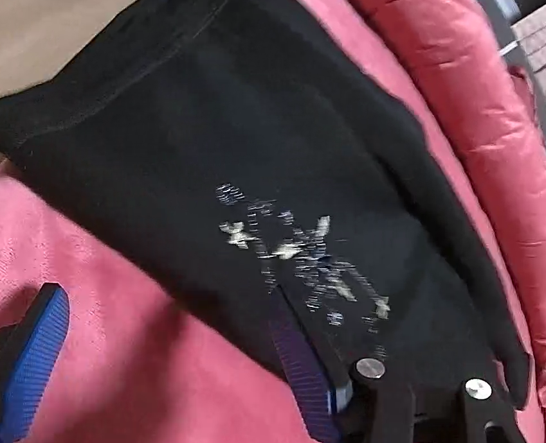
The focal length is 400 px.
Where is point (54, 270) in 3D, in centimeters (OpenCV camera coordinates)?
(-7.5, 1.9, 12.3)

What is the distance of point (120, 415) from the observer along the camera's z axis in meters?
0.119

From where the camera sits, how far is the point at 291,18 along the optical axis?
34.5cm

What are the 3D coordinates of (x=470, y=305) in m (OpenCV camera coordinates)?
(0.222, 0.094, 0.392)

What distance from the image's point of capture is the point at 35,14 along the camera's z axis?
0.666 m

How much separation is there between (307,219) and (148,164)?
0.316ft

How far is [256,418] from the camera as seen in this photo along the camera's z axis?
16.4 cm

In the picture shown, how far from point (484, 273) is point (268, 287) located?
34.0 cm

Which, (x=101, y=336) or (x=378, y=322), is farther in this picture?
(x=378, y=322)

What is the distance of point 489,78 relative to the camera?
2.019 feet

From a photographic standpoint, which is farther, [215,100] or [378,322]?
[378,322]

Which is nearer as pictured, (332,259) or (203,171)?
(203,171)

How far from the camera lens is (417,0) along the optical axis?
55.7 cm

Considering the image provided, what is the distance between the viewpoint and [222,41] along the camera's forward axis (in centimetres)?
24.1

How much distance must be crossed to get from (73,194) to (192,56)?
0.125 meters

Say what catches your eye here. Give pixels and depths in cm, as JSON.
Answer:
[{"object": "black pants", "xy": [210, 121], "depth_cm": 19.5}, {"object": "pink bed", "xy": [112, 442], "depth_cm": 11.3}]

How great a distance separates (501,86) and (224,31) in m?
0.632

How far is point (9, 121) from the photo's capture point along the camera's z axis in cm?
12.4
